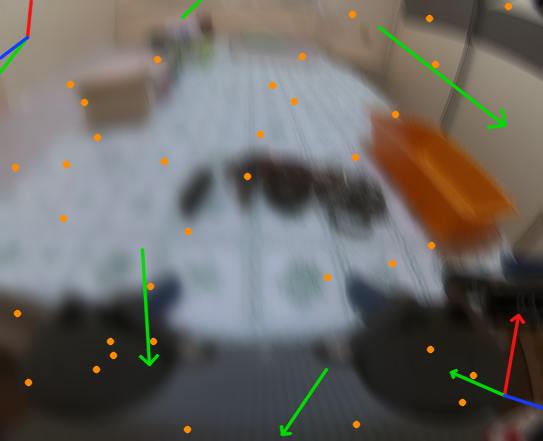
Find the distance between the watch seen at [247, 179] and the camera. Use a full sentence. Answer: In camera coordinates, the watch seen at [247, 179] has a depth of 0.268 meters.
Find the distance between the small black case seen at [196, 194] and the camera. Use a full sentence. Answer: The small black case seen at [196, 194] sits 0.276 meters from the camera.
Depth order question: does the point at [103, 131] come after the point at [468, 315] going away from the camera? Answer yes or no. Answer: Yes.
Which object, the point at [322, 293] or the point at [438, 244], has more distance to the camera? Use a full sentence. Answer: Of the point at [322, 293] and the point at [438, 244], the more distant from the viewpoint is the point at [438, 244].
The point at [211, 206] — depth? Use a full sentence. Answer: The camera sees the point at [211, 206] at a depth of 0.285 meters.
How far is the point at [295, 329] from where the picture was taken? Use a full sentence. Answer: Measured from the camera, the point at [295, 329] is 0.185 meters away.
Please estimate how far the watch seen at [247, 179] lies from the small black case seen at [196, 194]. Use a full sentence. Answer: The real-world distance between the watch seen at [247, 179] and the small black case seen at [196, 194] is approximately 0.060 meters.
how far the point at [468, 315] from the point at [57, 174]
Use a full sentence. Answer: The Euclidean distance from the point at [468, 315] to the point at [57, 174] measures 0.493 meters.
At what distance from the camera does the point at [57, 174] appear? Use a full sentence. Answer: The camera depth at the point at [57, 174] is 0.309 meters.
